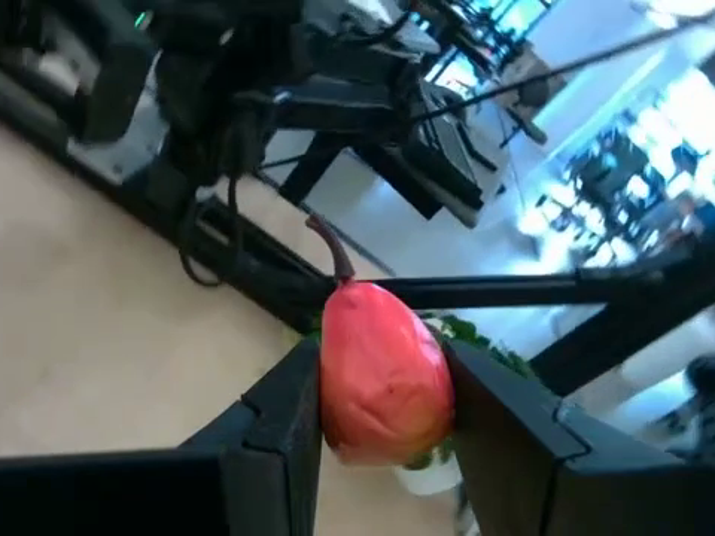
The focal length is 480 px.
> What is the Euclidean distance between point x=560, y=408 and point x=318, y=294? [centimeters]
36.1 centimeters
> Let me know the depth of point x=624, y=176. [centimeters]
386.5 centimeters
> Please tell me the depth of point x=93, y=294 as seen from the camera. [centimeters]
32.8 centimeters
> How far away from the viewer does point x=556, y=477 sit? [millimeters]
63 millimeters
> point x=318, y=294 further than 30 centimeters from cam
yes
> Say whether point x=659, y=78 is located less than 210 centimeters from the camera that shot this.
no
